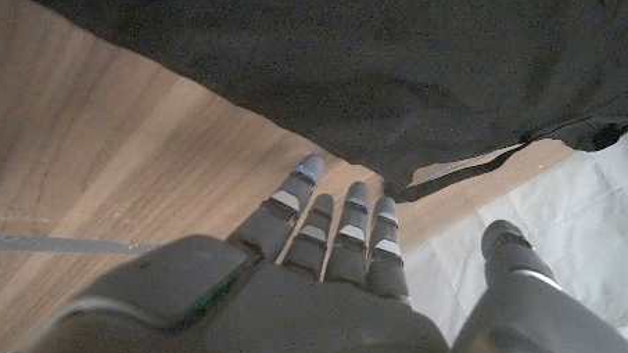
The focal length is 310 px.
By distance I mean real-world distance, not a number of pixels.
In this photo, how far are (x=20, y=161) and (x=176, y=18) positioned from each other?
4.18 inches

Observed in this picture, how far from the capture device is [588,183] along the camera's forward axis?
422mm

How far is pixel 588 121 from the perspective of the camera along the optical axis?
0.314 meters

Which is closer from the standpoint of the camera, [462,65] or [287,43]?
[287,43]

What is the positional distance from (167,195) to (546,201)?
53.4 centimetres

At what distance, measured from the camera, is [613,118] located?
0.990 feet

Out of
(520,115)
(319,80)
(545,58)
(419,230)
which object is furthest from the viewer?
(419,230)

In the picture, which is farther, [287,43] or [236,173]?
[236,173]

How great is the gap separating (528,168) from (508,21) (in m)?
0.332

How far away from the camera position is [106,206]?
215mm

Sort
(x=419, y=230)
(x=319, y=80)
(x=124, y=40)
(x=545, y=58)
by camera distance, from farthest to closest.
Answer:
(x=419, y=230)
(x=545, y=58)
(x=319, y=80)
(x=124, y=40)

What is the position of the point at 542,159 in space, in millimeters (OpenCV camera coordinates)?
(342, -25, 414)

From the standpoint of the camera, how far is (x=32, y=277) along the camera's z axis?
0.836 feet

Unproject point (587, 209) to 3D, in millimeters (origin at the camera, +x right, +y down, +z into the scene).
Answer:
(429, 46, 416)

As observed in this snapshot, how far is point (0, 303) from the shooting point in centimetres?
27.2

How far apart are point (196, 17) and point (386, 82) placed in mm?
104

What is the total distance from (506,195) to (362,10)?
476 mm

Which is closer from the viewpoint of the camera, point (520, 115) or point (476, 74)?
point (476, 74)

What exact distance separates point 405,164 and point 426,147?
2.4 cm

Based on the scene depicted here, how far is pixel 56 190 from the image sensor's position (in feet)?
0.635

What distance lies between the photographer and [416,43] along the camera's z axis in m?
0.173

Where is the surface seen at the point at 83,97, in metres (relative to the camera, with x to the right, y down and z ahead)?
(-0.096, -0.030, 0.156)

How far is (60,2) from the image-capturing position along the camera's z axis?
0.123 metres
